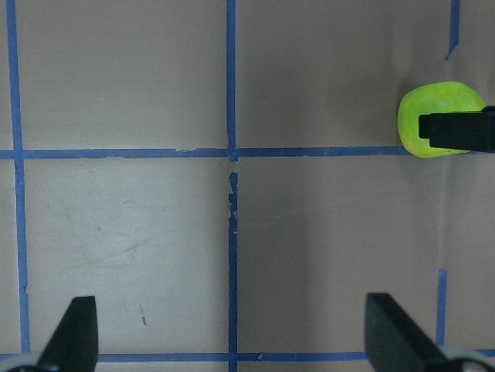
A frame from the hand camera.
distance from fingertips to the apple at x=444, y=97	36.7 centimeters
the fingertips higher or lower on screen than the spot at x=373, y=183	lower
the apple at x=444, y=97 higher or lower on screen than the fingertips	higher
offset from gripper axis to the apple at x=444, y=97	right 22.8 centimeters, then up 7.4 centimeters
